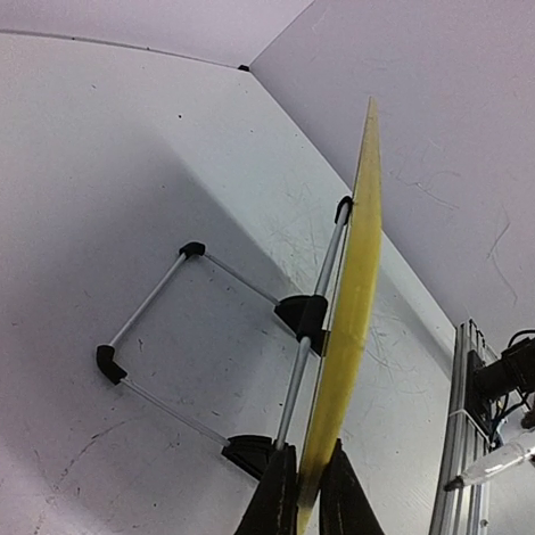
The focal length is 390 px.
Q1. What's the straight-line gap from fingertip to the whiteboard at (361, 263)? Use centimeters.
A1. 5.8

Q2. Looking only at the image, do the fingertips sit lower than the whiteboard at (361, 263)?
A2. yes

